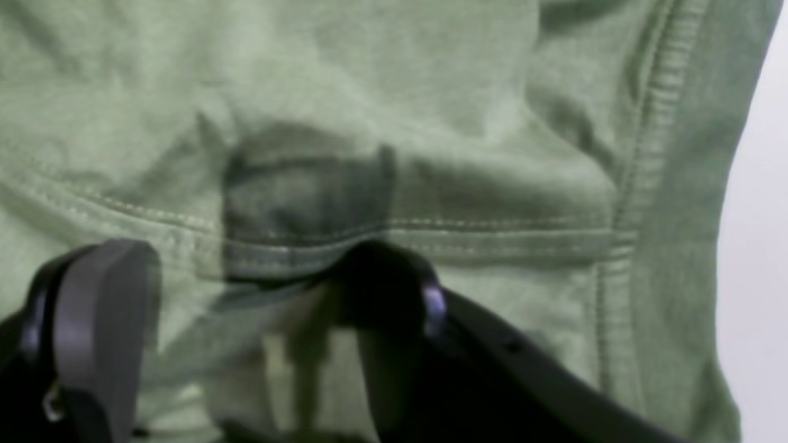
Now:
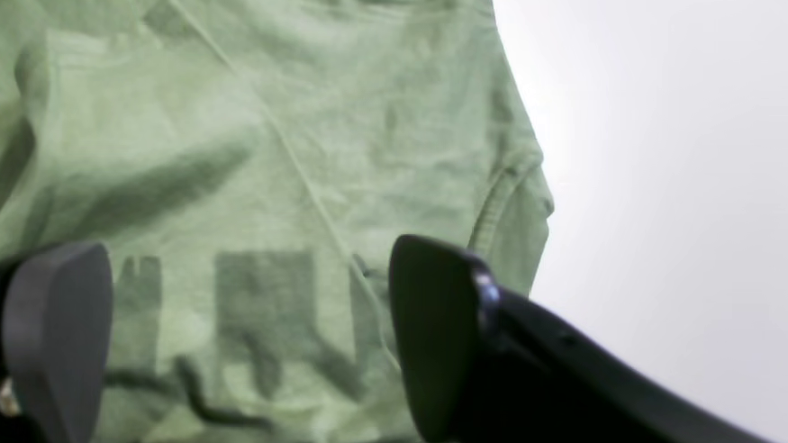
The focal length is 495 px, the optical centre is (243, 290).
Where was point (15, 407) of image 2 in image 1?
on the gripper
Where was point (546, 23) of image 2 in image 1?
out of view
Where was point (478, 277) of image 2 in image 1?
on the gripper
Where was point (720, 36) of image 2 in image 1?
out of view
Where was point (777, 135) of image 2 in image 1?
out of view
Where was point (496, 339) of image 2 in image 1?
on the gripper
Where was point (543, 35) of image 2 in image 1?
out of view
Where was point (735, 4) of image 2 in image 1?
out of view
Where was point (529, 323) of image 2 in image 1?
on the gripper
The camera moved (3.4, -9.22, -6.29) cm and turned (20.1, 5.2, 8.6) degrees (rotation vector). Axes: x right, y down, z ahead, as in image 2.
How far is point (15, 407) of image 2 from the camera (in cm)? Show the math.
Same point in image 1: it moves with the camera, so can't triangulate
Estimated depth ≈ 7.8 cm
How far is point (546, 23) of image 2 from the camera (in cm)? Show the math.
Same point in image 1: out of view, so can't triangulate
Estimated depth ≈ 21.8 cm
